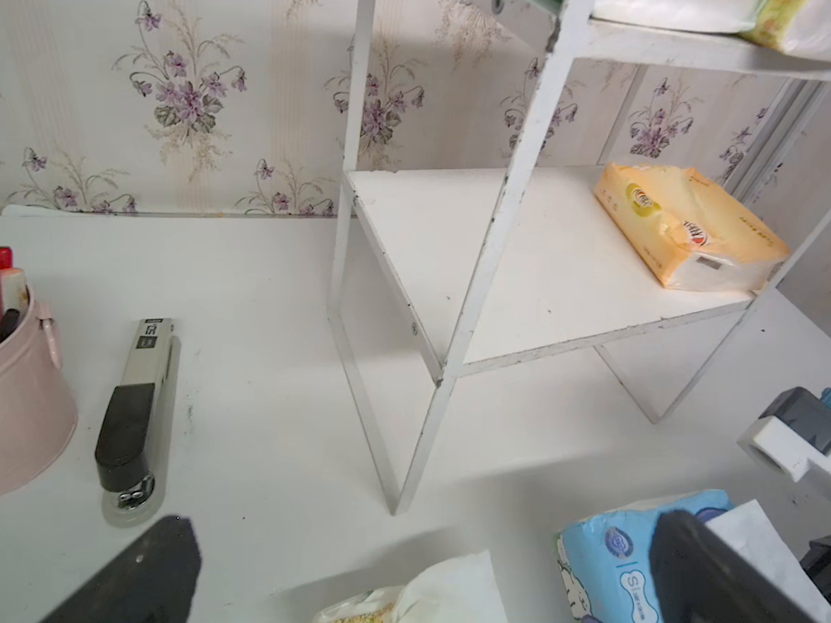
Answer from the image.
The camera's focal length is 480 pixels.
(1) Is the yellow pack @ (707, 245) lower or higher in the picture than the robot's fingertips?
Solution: higher
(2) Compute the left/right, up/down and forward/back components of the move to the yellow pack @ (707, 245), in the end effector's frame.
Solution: 21.1 cm right / 6.2 cm down / 26.4 cm forward
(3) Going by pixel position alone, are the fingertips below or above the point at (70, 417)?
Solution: below
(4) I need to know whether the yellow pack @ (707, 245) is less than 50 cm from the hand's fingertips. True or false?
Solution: true
